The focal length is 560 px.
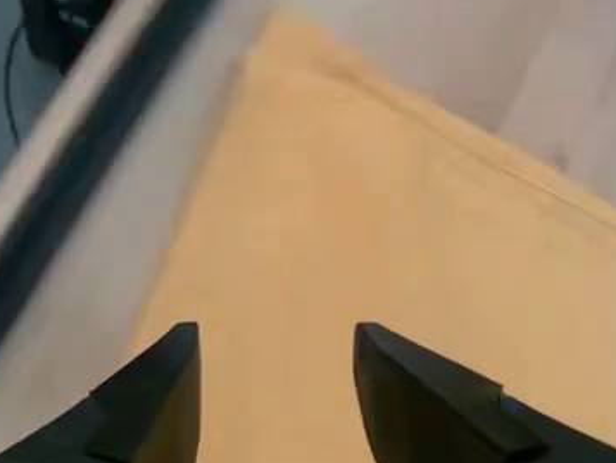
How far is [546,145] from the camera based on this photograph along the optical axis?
31.2cm

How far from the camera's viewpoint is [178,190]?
232 mm

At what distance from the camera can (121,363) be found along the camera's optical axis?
0.700ft

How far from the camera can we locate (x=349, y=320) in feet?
0.84

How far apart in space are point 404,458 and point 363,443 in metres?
0.18

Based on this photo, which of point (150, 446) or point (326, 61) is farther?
point (326, 61)

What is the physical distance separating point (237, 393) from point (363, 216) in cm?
9.8

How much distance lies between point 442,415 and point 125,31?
0.684 ft

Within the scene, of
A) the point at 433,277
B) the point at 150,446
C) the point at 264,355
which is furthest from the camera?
the point at 433,277

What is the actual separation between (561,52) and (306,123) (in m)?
0.16

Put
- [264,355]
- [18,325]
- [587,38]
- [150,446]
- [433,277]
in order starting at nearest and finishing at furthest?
1. [150,446]
2. [18,325]
3. [264,355]
4. [433,277]
5. [587,38]

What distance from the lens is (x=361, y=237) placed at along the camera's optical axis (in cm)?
26.3

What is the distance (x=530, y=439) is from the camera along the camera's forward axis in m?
0.07

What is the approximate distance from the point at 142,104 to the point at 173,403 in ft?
0.59

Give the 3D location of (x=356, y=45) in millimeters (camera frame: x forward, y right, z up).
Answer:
(275, 21, 87)

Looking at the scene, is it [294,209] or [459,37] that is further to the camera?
[459,37]

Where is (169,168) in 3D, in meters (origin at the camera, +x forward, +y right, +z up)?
(0.231, -0.059, 0.027)

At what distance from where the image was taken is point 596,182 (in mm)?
322

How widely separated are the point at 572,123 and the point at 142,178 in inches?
9.06

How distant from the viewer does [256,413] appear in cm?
23.3

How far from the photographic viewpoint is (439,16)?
0.30 m

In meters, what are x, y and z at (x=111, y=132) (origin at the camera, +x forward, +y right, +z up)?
(0.218, -0.079, 0.040)

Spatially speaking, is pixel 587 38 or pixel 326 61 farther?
pixel 587 38
